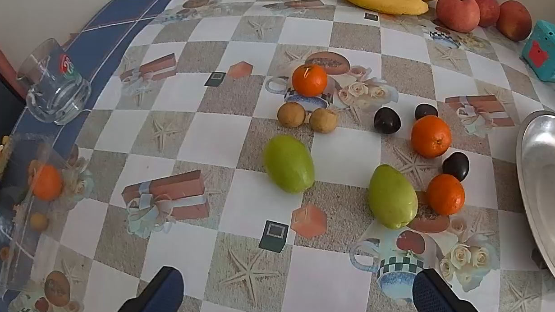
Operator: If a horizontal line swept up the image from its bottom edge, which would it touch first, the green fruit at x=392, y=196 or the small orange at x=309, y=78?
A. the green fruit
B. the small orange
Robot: A. the green fruit
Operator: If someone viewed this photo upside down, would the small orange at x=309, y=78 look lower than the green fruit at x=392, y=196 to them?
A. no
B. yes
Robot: B. yes
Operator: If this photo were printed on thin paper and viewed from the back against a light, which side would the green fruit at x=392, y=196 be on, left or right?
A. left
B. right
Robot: A. left
